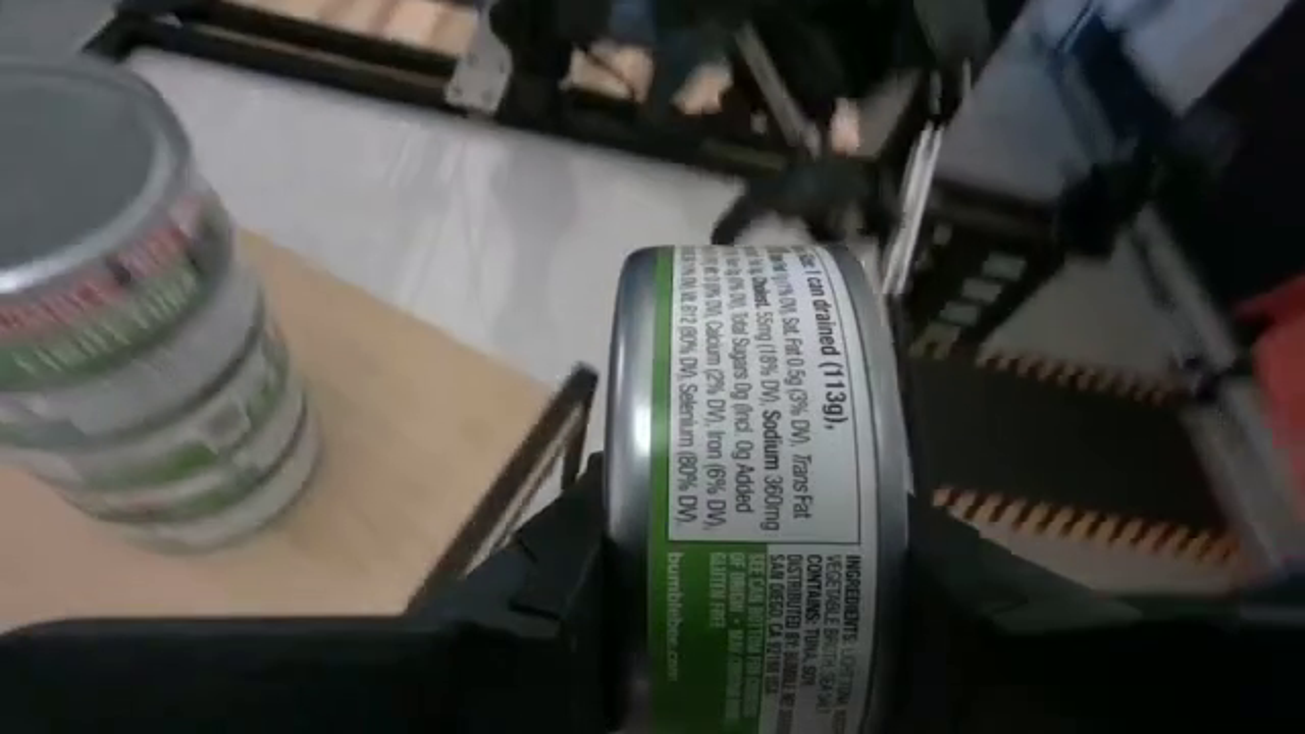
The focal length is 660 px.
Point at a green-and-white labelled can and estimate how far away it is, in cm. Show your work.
Pixel: (759, 467)
Edges: (606, 490), (908, 490)
Apparent span = 908 - 606 = 302 px
Real span: about 3.6 cm
Distance = focal length * real span / apparent span = 660 * 3.6 / 302 = 7.9 cm
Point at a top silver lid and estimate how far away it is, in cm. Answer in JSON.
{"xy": [92, 139], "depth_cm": 15.8}
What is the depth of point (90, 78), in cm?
16.8
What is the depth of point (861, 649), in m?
0.08
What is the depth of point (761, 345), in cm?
8.7
